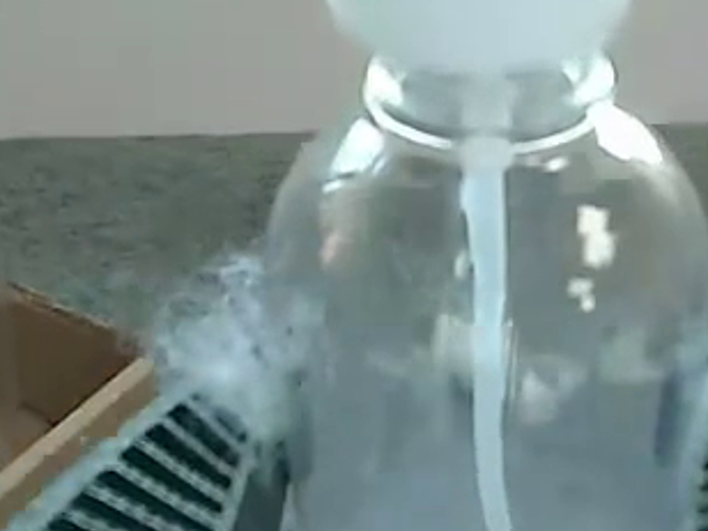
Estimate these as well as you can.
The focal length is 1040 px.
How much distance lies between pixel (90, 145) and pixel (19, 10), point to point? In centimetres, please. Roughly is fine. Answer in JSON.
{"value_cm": 7}
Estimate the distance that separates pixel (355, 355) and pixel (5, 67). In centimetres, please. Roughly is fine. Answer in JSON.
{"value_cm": 38}
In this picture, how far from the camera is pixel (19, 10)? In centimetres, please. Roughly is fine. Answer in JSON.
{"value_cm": 43}
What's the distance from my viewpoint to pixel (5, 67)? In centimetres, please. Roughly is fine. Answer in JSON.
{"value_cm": 44}
